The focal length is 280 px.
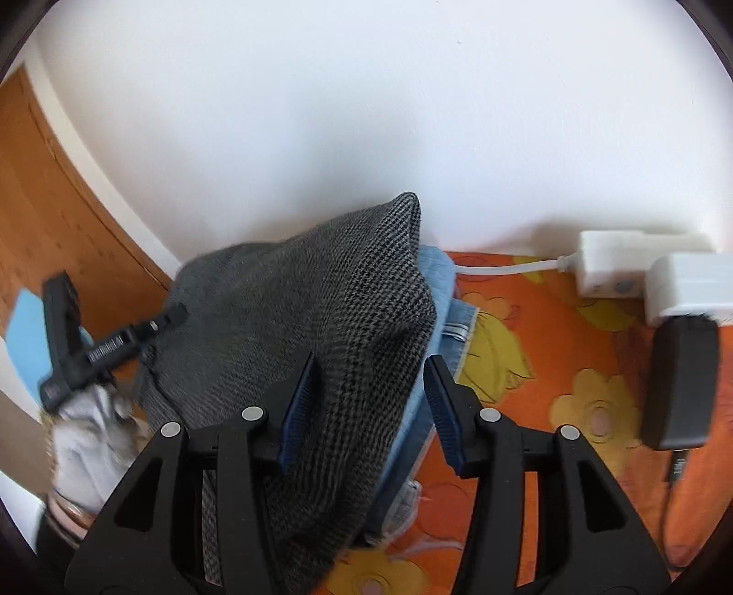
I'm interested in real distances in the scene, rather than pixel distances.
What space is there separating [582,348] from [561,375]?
0.91 inches

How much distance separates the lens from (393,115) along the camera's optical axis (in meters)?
0.153

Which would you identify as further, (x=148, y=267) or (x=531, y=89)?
(x=148, y=267)

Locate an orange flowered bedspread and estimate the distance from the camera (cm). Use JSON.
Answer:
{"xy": [550, 366], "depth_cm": 13.9}

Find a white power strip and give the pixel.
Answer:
(642, 270)

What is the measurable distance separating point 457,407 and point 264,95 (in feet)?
0.802

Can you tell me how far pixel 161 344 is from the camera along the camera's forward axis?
0.647 feet

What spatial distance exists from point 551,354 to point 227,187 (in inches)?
15.42

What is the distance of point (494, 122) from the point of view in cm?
12.6

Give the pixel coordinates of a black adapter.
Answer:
[683,380]

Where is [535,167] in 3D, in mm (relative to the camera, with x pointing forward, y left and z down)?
(133, -98, -71)

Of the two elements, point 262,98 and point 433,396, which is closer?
point 433,396

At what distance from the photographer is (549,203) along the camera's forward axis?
146mm

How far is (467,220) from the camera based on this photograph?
7.67 inches

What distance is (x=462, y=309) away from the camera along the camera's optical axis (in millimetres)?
175

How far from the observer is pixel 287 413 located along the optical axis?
0.076 metres

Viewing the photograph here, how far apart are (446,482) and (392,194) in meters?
0.201

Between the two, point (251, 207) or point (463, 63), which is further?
point (251, 207)

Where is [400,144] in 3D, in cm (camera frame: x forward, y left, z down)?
(17.0, -2.1, -9.7)

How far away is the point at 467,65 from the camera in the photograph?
0.105 metres
